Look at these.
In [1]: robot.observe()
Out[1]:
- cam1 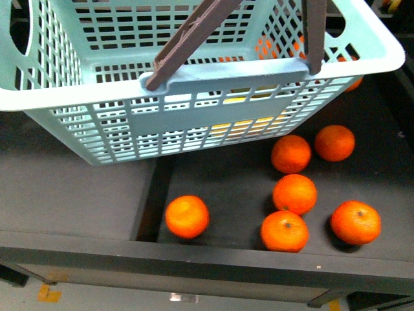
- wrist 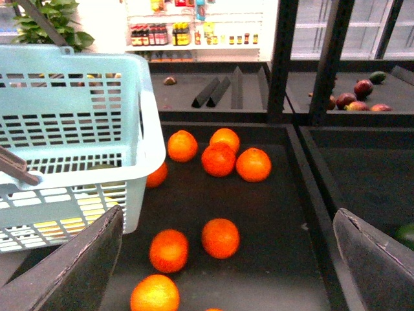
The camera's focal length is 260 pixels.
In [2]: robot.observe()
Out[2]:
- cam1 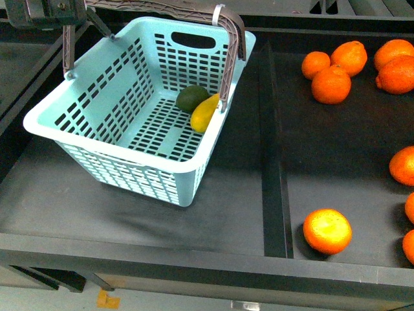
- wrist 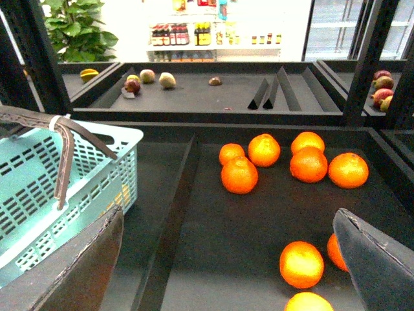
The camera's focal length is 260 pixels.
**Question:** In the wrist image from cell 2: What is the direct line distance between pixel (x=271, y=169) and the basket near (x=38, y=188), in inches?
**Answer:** 24.7

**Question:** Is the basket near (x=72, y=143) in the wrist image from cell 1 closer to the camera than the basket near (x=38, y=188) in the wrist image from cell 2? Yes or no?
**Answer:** yes

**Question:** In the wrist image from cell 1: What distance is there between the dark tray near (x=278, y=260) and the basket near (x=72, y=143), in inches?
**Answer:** 18.9

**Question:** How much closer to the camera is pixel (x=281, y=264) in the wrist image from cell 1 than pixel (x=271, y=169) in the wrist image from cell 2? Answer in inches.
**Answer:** 10.5

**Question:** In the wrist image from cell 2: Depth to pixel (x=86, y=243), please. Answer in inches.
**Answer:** 3.0

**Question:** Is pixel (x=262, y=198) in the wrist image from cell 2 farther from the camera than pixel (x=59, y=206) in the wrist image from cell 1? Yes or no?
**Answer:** yes

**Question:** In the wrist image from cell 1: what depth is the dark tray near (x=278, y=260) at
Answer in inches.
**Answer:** 20.4

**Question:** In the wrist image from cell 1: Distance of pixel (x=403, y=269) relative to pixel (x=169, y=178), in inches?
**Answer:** 20.1

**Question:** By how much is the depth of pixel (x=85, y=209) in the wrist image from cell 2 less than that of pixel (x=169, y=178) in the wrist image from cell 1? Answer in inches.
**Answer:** 4.4

